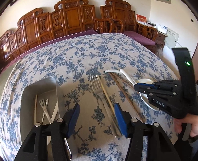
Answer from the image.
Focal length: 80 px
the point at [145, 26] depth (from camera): 96.0 centimeters.
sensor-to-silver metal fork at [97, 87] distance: 23.2 centimeters.
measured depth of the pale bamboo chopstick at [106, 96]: 20.9 centimeters.
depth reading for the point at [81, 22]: 95.9 centimeters.
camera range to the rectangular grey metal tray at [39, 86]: 18.7 centimeters.
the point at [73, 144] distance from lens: 11.5 centimeters.
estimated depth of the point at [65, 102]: 19.8 centimeters.
